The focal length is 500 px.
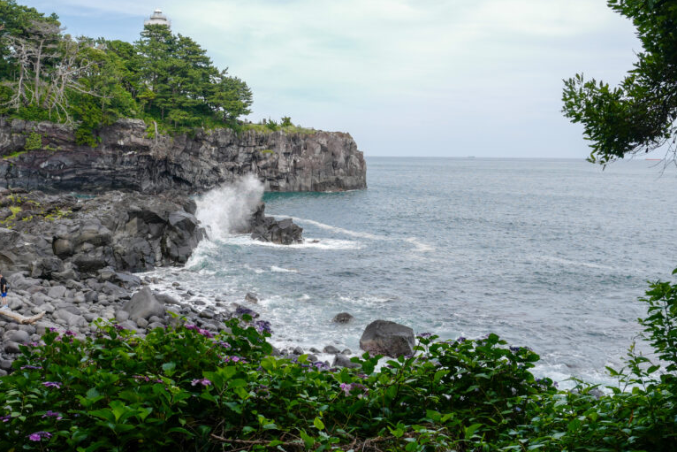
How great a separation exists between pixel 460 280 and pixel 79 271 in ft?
68.3

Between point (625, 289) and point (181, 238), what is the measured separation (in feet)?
88.3

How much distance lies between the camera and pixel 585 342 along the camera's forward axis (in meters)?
20.9

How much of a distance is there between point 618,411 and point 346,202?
6911 cm

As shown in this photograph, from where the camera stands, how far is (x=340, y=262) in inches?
1348

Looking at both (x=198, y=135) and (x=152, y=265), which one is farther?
(x=198, y=135)

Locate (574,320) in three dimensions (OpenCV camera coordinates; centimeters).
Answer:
(1092, 436, 2363)

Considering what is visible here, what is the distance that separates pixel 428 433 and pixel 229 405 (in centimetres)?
136

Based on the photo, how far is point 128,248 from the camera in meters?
28.3

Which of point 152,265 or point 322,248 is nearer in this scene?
point 152,265

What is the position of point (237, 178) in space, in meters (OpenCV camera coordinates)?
(-16.24, -7.69, 79.00)

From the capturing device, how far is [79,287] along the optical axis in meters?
20.9

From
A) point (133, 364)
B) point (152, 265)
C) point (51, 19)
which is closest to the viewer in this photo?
point (133, 364)

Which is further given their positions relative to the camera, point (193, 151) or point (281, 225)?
point (193, 151)

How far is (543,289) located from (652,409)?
27500 mm

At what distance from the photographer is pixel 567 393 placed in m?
4.58

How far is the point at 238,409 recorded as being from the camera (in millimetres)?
3461

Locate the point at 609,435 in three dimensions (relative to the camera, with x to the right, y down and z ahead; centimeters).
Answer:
(182, 140, 346)

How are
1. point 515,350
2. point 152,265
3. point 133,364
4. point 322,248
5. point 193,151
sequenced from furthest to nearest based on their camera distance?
point 193,151
point 322,248
point 152,265
point 515,350
point 133,364

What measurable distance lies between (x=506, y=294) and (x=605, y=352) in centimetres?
819

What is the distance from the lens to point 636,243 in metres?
46.0

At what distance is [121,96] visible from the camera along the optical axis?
66.6m

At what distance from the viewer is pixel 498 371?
4662mm
